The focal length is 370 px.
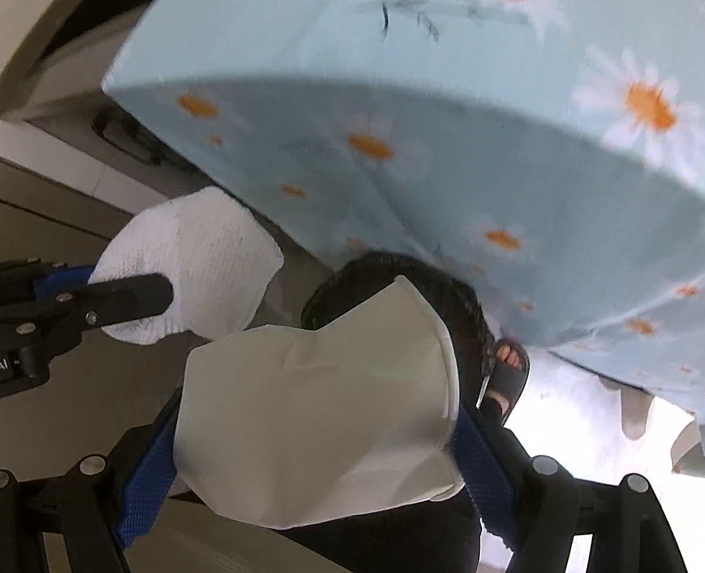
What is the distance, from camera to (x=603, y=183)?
3.97 inches

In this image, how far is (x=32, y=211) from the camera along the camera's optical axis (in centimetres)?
49.8

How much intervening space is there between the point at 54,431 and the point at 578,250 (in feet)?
3.700

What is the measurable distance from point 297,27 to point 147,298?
0.432ft

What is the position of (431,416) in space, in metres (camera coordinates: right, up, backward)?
(0.023, -0.036, -0.095)

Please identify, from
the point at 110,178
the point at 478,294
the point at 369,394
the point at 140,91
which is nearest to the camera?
the point at 369,394

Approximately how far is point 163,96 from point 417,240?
0.230 m

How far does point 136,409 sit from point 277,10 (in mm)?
1187

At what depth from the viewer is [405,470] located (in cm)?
9.2

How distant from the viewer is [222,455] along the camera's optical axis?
83mm

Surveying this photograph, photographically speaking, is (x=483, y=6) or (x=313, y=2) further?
(x=313, y=2)

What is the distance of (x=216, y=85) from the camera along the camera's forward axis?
0.145m

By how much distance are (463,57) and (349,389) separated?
0.365ft

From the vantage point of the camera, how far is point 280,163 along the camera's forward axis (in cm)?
23.9

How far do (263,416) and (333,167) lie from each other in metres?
0.163

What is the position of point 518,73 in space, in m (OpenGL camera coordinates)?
(0.055, 0.068, -0.094)

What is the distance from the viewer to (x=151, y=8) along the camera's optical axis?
0.181m

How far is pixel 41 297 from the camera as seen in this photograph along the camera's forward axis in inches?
4.65

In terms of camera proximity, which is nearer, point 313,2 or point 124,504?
point 124,504

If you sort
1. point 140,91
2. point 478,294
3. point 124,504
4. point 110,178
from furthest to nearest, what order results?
1. point 110,178
2. point 478,294
3. point 140,91
4. point 124,504

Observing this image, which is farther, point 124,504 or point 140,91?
point 140,91

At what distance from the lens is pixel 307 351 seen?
107mm

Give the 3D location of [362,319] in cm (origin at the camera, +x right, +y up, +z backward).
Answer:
(0.3, -1.0, -11.3)
